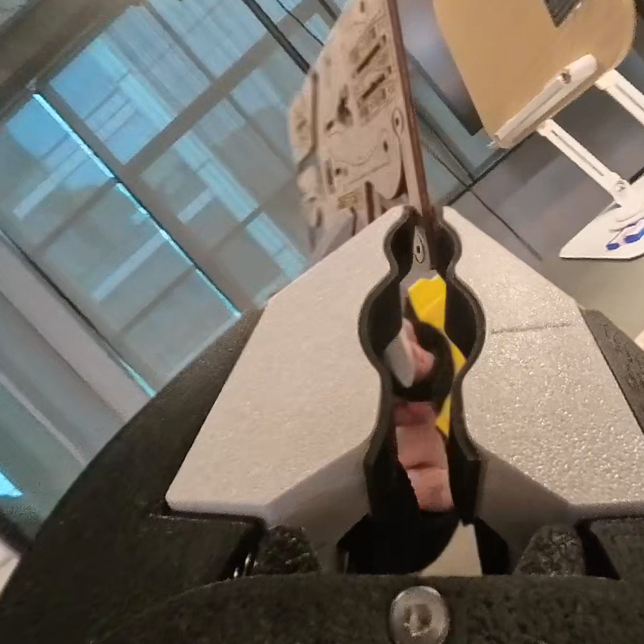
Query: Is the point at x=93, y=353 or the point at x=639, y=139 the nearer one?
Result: point at x=639, y=139
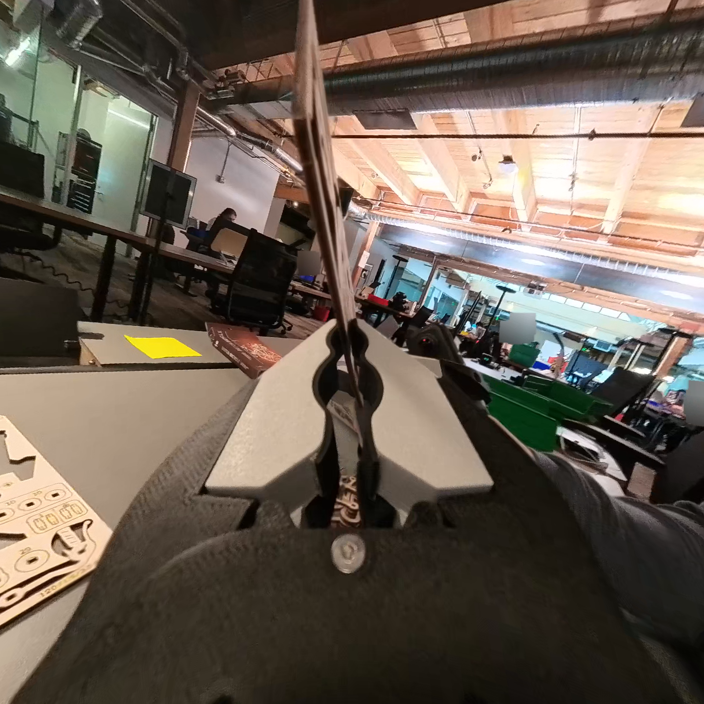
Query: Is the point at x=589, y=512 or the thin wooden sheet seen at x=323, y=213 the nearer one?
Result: thin wooden sheet seen at x=323, y=213
